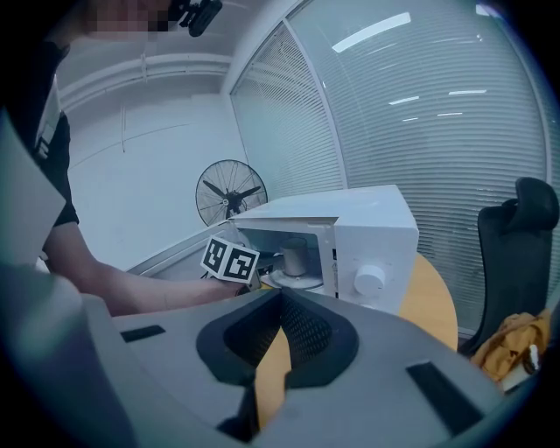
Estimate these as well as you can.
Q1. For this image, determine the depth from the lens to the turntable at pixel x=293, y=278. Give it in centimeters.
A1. 37.7 cm

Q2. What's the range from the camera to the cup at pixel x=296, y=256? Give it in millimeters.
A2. 361 mm

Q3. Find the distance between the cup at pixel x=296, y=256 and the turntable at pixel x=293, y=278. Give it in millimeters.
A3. 73 mm

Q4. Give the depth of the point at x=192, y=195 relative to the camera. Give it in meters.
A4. 1.298 m

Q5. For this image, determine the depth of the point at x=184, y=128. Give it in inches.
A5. 44.9 in

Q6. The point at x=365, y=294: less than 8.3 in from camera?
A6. yes

